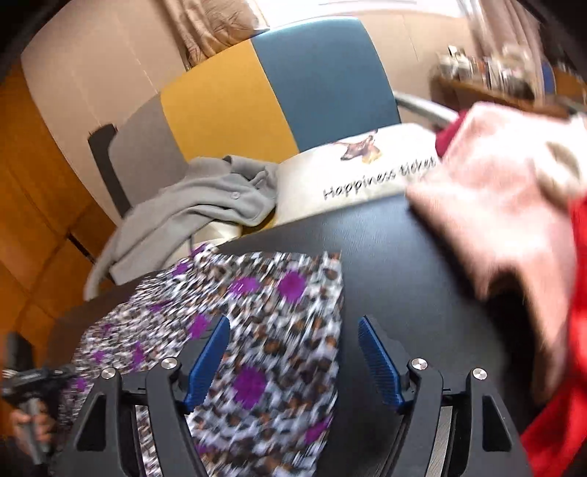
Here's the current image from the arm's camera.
Prompt: The spot at pixel <401, 116> is further than the spot at pixel <426, 260> by how much in millimeters?
Response: 430 mm

Prompt: Is the spot at pixel <176, 112> out past 1000 mm from the camera?
Response: No

Prompt: How far away from the viewer does the spot at pixel <478, 261> sit in millimeters?
Response: 137 mm

Prompt: Give the depth of the spot at pixel <251, 293> relative to the camera. Give it in millimeters.
Response: 228 mm

Prompt: The spot at pixel <327, 182> and the spot at pixel <151, 222>: which of them is farther from the lens?
Response: The spot at pixel <151, 222>

Prompt: If you stretched a string from the spot at pixel <151, 222> straight to the spot at pixel <401, 116>, how long would it be in millimeters?
Response: 892 mm

Prompt: Measure the spot at pixel <327, 182> to the spot at pixel <251, 293>, straight line. Give it in millimeters.
Response: 344 mm

Prompt: Please give distance of the spot at pixel <478, 261> from the spot at pixel <426, 260>. Give it in millimeters.
Response: 53 mm

